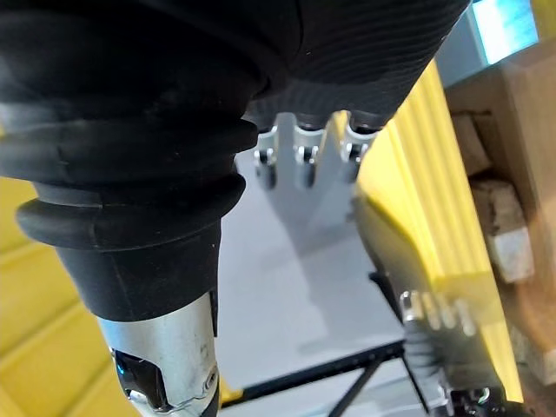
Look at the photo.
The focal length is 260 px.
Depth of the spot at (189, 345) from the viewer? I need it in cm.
About 9.0 cm

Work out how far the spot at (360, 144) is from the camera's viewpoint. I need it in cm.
About 15.3 cm

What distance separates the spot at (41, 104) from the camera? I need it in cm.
About 4.5 cm

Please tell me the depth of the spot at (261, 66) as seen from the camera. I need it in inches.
About 2.5 in

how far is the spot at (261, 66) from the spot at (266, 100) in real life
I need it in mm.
About 33 mm

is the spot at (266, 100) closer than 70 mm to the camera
No

